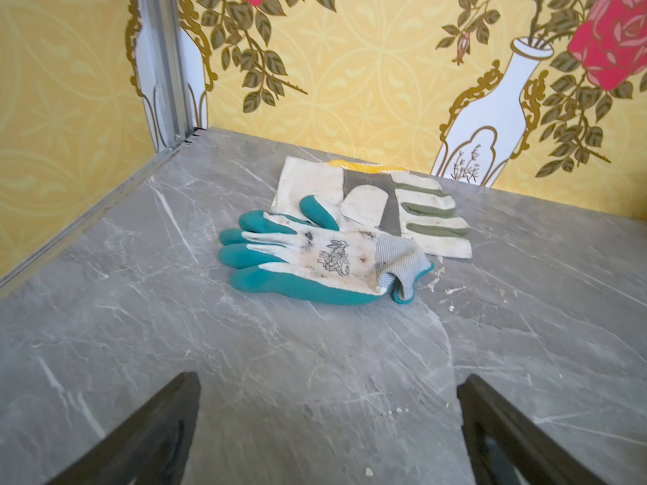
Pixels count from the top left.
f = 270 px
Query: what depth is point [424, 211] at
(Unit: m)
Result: about 0.370 metres
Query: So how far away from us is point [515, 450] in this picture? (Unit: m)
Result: about 0.067 metres
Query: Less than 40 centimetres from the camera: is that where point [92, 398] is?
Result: yep
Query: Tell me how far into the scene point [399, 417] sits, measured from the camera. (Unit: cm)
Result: about 19.2 centimetres
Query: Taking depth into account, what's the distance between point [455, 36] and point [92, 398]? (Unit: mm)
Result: about 556 millimetres
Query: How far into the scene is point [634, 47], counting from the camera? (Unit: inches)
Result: about 15.4 inches
